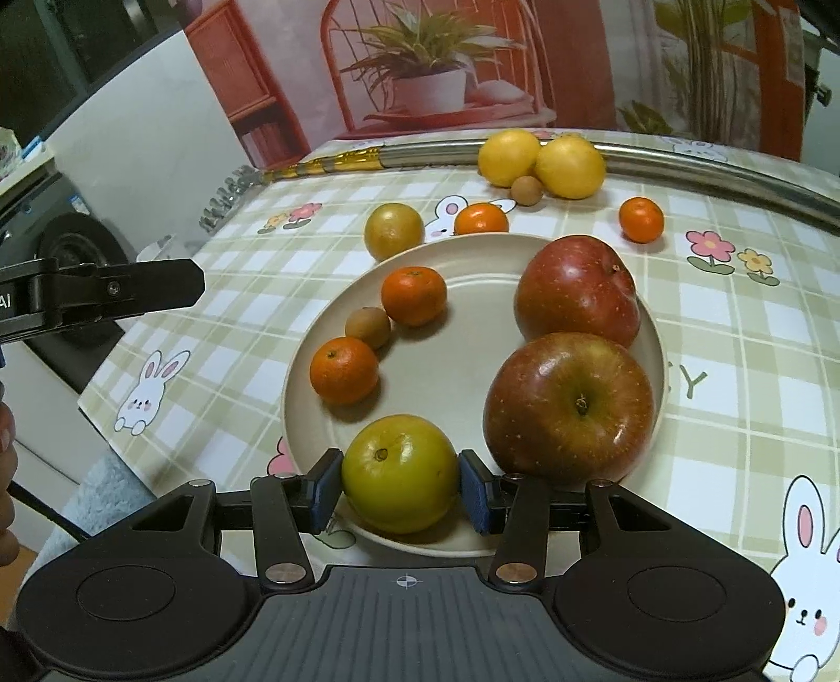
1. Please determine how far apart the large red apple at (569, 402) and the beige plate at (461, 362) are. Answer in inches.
3.9
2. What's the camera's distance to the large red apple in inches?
4.7
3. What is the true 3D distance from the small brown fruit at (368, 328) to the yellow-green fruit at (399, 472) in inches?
4.5
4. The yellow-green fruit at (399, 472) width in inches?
1.6
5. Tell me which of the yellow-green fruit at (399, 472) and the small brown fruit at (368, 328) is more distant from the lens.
small brown fruit
